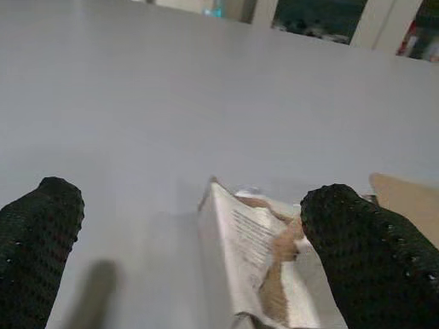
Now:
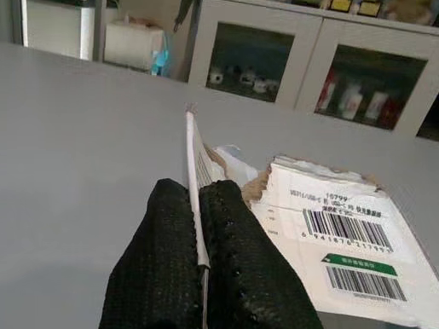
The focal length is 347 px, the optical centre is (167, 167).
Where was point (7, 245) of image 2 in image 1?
[102, 143]
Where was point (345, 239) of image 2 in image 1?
out of view
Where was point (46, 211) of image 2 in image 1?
[134, 119]
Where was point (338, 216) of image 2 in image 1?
out of view
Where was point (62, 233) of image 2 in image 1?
[155, 137]
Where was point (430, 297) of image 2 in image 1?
out of view
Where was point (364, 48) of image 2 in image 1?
out of view
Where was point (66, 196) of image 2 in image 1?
[151, 108]
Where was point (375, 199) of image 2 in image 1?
out of view
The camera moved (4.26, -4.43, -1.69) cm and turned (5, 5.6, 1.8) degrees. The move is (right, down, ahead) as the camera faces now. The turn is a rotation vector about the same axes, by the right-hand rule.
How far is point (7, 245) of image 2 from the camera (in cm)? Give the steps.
Same point in image 1: (102, 143)
Lens distortion: small
Without the rotation = (102, 143) rotated by (-5, -5.6, -1.8) degrees = (66, 176)
Parallax in y = 176 - 245 = -69 px
Pixels from centre = 176 - 167 = 9 px
Depth = (focal length · move down - pixels from centre · move ahead) / parallax = (347 · (-4.43) - 9 · (-1.69)) / (-69) = (-1537.21 - (-15.21)) / (-69) = -1522 / (-69) = 22.1 cm
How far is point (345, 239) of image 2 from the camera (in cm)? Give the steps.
Same point in image 1: out of view, so can't triangulate
Depth by eye ≈ 13.9 cm
